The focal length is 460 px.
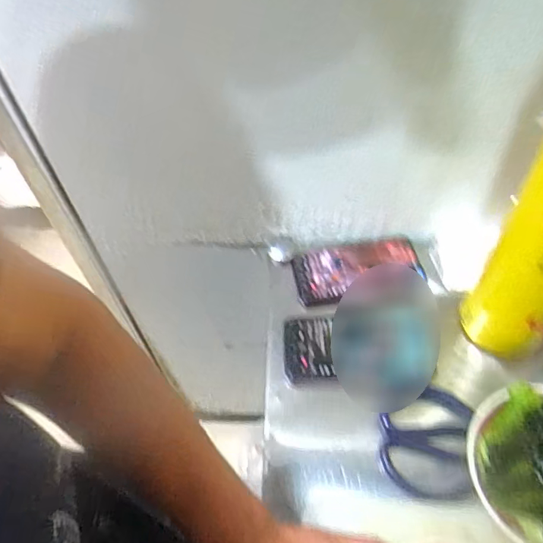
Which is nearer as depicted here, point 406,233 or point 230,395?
point 406,233

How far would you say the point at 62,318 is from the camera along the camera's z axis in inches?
11.37

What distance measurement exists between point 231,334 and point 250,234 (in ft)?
0.93

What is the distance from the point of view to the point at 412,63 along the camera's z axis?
436mm

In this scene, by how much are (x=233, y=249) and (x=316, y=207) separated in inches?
5.51

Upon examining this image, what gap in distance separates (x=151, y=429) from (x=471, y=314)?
1.233 feet

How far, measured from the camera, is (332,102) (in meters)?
0.48

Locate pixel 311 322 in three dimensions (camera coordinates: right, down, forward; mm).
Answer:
(48, 61, 542)

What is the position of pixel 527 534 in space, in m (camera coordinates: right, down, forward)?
(0.203, 0.208, 0.360)

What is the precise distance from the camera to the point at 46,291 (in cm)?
28.5

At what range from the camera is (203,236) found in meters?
0.64

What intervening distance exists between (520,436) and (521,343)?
5.37 inches

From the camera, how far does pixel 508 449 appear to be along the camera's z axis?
1.270 ft

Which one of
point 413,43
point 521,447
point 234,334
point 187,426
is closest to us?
point 187,426

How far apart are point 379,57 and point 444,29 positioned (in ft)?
0.20

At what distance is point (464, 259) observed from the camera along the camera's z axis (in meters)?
0.59

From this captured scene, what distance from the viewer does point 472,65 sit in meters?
0.42

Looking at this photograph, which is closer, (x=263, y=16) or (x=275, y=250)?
(x=263, y=16)

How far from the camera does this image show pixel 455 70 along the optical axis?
0.43 meters

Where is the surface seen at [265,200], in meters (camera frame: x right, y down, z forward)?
(-0.008, -0.093, 0.595)

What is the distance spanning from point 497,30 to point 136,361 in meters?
0.41

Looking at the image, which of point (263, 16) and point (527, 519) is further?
point (263, 16)

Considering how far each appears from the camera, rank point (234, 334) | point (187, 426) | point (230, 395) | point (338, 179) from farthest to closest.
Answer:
1. point (230, 395)
2. point (234, 334)
3. point (338, 179)
4. point (187, 426)
